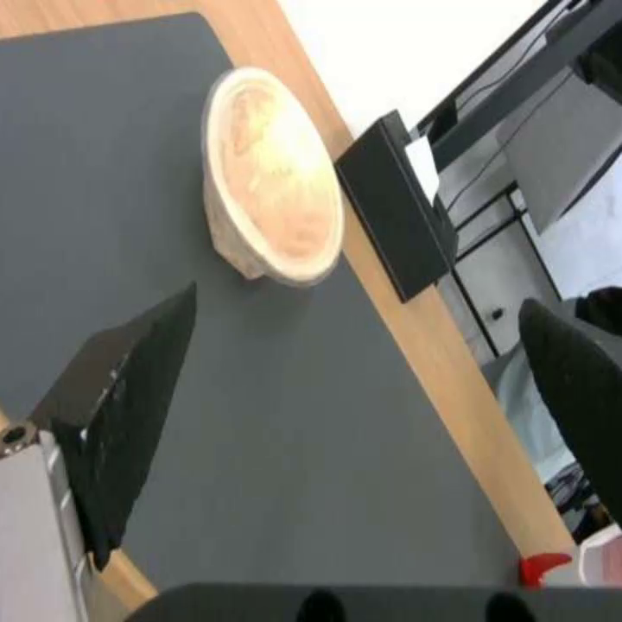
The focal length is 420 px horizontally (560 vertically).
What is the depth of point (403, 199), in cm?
61.2
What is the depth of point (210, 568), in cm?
26.7
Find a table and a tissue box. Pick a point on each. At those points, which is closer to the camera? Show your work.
Table: pixel (438, 345), depth ≈ 72.0 cm
Tissue box: pixel (394, 212), depth ≈ 62.1 cm
Depths: 62.1 < 72.0
Answer: tissue box
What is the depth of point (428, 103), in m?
0.73
